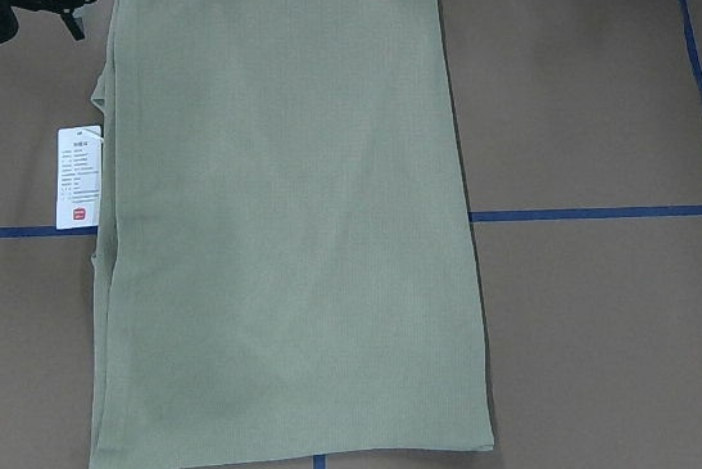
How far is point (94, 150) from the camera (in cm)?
85.0
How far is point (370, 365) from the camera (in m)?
0.770
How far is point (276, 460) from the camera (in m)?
0.743
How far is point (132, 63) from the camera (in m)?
0.883
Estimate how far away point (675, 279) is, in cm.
82.5
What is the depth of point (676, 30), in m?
0.938
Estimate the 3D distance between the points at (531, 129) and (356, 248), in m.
0.217
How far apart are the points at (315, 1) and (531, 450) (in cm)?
47.8
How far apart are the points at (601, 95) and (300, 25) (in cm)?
31.5
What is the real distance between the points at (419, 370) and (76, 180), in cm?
36.5
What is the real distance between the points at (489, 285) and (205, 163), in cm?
29.0
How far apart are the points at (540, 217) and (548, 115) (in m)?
0.108
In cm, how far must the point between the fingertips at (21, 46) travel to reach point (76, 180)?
17.6
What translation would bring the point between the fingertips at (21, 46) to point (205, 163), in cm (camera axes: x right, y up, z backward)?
12.2, -10.2, -13.7
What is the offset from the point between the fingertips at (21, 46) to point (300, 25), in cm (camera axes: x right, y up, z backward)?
20.7, 3.6, -20.3
